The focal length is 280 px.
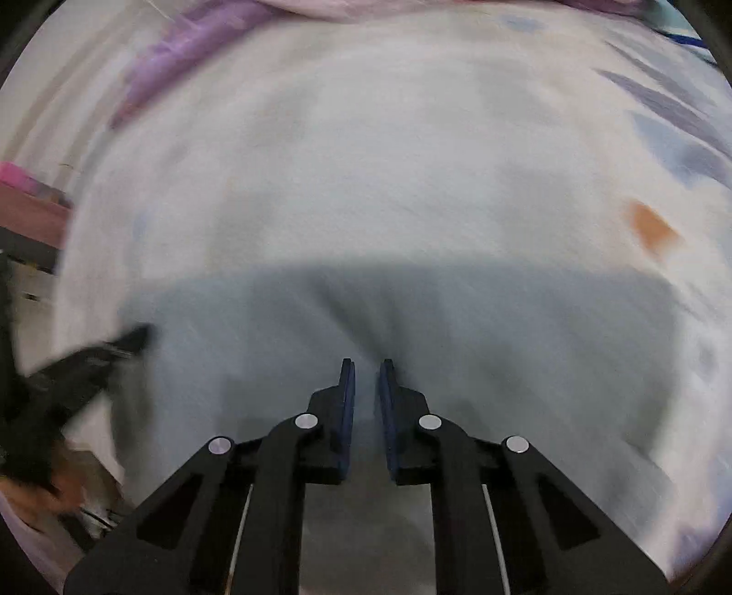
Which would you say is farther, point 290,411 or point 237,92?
point 237,92

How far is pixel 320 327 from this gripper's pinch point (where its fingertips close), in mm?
41

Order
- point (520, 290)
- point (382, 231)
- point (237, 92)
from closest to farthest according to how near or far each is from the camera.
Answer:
point (520, 290) < point (382, 231) < point (237, 92)

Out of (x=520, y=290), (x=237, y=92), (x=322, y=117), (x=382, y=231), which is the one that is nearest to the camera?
(x=520, y=290)

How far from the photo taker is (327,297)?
0.512 ft

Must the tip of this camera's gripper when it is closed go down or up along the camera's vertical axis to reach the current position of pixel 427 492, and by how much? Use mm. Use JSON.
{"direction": "down", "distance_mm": 61}

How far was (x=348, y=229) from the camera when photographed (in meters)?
0.161

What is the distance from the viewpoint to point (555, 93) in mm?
135

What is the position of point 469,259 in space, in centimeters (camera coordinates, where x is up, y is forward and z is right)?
(1.9, 13.3, 5.2)

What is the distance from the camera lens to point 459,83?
16.0 centimetres

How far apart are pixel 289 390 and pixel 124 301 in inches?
9.72

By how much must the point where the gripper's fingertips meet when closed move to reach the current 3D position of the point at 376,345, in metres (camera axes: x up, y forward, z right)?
(0.013, 0.010, 0.004)

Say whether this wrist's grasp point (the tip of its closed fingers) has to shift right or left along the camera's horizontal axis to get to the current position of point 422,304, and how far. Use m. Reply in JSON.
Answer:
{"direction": "right", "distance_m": 0.027}

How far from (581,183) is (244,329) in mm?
230

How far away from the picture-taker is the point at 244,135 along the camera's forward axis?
0.218m

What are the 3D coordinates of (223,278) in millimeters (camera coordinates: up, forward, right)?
(13, 185, -102)

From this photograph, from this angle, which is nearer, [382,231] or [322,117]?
[382,231]

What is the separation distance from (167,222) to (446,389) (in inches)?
11.54

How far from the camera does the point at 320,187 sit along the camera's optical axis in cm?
17.6

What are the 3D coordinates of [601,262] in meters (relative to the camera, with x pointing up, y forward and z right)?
(0.019, 0.111, 0.127)

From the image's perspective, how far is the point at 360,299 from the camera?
5.82 inches

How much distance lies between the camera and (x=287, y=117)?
0.207 meters

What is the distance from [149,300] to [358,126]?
243mm

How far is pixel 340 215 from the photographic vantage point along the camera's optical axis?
0.543 feet

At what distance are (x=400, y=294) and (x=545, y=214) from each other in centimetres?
9.2

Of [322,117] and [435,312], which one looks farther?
[322,117]

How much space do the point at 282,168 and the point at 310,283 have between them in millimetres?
99
